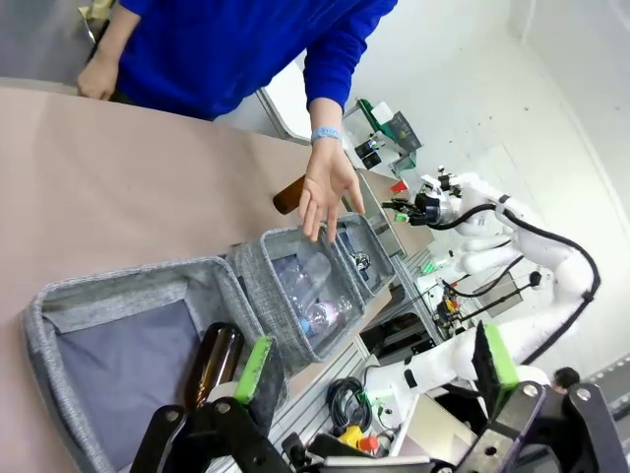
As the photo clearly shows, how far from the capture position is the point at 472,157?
3.08m

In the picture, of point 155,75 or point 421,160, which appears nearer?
point 155,75

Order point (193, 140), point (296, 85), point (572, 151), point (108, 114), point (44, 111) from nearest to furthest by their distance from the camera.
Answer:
point (44, 111) → point (108, 114) → point (193, 140) → point (296, 85) → point (572, 151)

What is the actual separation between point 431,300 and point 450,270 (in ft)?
0.77

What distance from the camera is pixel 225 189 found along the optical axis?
70.4 centimetres

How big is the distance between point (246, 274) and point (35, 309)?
1.065ft

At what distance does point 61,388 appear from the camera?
0.22m

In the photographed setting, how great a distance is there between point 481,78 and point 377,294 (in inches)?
117.57

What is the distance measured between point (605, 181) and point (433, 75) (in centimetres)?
198.2

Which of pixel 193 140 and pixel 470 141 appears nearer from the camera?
pixel 193 140

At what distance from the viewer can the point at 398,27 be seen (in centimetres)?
214.1

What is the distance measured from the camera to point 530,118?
108.23 inches

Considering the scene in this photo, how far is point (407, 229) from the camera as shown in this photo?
7.296ft

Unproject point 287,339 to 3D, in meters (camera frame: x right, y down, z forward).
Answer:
(-0.040, 0.143, 0.511)

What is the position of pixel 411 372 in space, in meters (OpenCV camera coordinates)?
(0.271, 0.367, 0.931)

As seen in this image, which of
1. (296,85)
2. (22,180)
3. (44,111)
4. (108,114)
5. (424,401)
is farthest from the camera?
(296,85)

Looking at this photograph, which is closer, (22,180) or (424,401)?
(22,180)

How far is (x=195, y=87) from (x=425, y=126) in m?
2.97

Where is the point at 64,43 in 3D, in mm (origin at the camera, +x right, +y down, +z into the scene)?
(-1402, -1107, 1416)

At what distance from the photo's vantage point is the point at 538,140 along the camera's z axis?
2751 mm

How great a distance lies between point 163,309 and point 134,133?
1.057ft

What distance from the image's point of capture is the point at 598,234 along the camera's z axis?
2.61 m

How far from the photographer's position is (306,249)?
78.4cm
